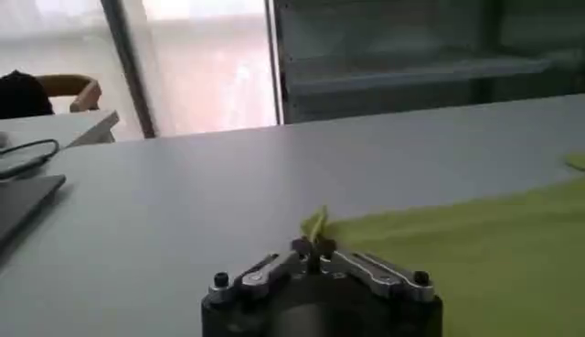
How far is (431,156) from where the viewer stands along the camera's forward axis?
339 mm

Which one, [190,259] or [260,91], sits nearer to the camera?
[190,259]

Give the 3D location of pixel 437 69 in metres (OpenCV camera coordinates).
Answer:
(0.491, -0.351, 1.023)

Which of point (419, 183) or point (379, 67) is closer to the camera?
point (419, 183)

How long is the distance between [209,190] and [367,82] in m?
0.806

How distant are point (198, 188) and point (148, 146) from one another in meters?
0.161

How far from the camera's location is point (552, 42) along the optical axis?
1.028 m

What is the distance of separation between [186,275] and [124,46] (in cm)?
155.1

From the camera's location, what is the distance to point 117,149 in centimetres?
42.1

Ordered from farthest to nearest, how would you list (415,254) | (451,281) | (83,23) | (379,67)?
(83,23)
(379,67)
(415,254)
(451,281)

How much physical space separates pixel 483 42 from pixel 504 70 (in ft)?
1.274

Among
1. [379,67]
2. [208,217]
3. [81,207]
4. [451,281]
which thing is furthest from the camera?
[379,67]

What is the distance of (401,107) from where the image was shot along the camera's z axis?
1403mm

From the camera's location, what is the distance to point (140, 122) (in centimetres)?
158.9

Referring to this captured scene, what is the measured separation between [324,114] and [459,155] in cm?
107.8

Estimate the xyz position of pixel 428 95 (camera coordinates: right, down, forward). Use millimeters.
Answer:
(622, -353, 1386)

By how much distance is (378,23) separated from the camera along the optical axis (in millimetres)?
1250

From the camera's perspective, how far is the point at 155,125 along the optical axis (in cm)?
160.8

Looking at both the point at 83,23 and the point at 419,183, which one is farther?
the point at 83,23

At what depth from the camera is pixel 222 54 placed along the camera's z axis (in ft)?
4.770

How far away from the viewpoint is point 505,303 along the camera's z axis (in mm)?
170

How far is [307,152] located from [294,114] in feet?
3.377

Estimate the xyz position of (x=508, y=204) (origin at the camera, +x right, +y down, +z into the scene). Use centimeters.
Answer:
(18.0, 2.7, 25.0)
